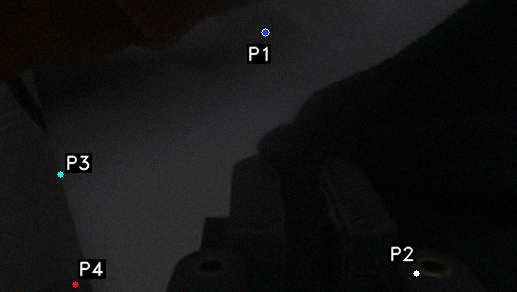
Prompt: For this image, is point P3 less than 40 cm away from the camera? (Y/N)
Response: Y

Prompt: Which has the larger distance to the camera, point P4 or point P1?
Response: point P4

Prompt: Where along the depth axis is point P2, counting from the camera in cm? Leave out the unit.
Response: 6.8

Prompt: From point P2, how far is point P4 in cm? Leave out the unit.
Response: 34.5

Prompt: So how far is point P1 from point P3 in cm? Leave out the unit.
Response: 12.3

